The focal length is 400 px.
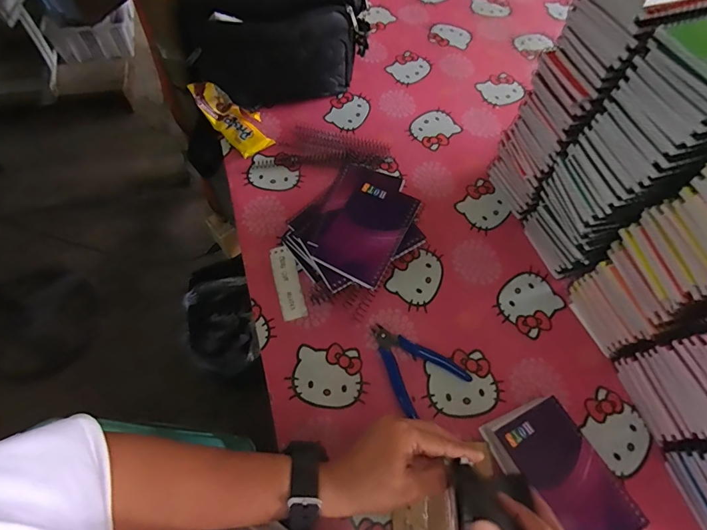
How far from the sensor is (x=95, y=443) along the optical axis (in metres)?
0.272

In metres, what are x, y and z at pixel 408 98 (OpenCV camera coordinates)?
(0.093, -0.288, 0.693)

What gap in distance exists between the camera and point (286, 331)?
1.597 feet

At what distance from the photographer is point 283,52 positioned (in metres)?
0.588

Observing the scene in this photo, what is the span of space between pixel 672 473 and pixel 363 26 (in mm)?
689

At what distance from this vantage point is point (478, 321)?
50.3cm

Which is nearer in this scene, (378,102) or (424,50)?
(378,102)

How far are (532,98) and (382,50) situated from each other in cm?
35.4

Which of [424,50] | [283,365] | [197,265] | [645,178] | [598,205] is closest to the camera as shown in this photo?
[645,178]

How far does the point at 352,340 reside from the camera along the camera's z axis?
1.580ft

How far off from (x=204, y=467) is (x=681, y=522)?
1.520ft

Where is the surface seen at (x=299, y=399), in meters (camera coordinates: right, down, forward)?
(-0.062, 0.154, 0.451)

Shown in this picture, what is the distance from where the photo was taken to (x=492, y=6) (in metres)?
0.833

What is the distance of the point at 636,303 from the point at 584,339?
83mm

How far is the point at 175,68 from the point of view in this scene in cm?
63.8

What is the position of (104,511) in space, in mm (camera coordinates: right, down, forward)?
(-163, 162, 254)

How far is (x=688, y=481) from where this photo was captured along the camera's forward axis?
41.2 centimetres

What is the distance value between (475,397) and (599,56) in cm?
37.4

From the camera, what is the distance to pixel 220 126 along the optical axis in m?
0.623

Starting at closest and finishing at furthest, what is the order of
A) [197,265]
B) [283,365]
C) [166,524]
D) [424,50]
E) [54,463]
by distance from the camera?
[54,463] < [166,524] < [283,365] < [424,50] < [197,265]

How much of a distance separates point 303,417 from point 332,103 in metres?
0.501

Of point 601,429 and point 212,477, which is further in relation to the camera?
point 601,429

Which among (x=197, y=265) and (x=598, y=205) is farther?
(x=197, y=265)
